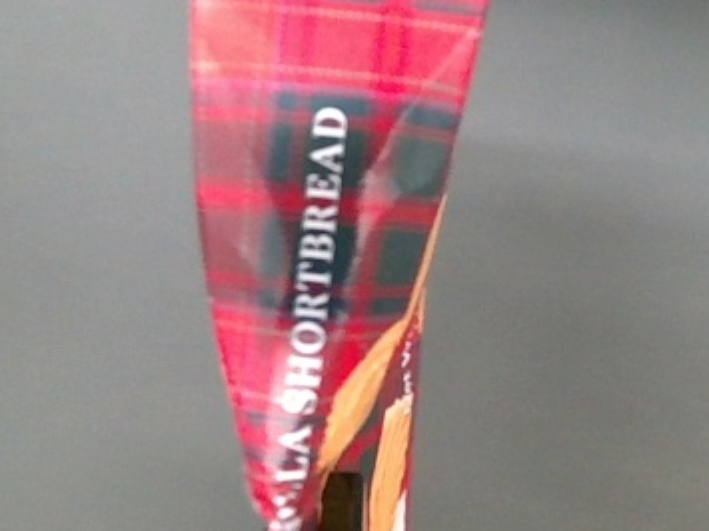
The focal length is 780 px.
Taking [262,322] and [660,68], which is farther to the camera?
[660,68]

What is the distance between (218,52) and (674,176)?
0.494m

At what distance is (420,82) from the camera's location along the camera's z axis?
0.328 feet

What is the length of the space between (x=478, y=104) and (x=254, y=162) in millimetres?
444

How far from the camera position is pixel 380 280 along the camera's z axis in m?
0.104

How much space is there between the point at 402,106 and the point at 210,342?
19.44 inches

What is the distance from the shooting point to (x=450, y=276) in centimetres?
55.5

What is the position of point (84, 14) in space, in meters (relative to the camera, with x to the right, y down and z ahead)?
(-0.178, -0.166, 0.514)

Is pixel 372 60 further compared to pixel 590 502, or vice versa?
pixel 590 502

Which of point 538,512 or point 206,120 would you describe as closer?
point 206,120

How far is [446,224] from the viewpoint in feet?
1.789

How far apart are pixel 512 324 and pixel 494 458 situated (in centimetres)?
10.9

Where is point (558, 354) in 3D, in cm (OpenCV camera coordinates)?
(15.0, 6.6, 56.8)

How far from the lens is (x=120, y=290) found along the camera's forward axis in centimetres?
56.4

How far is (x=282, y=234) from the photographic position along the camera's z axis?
0.100m

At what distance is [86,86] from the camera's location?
20.72 inches

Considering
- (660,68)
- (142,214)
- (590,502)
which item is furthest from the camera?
(590,502)

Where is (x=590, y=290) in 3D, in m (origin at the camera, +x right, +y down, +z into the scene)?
(0.170, 0.018, 0.555)

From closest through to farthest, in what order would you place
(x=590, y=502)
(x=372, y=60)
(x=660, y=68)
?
1. (x=372, y=60)
2. (x=660, y=68)
3. (x=590, y=502)

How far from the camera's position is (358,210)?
10.1 cm

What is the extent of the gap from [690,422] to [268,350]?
557 millimetres

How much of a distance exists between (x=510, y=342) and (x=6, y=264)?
0.369 m

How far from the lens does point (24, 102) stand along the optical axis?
0.530 metres
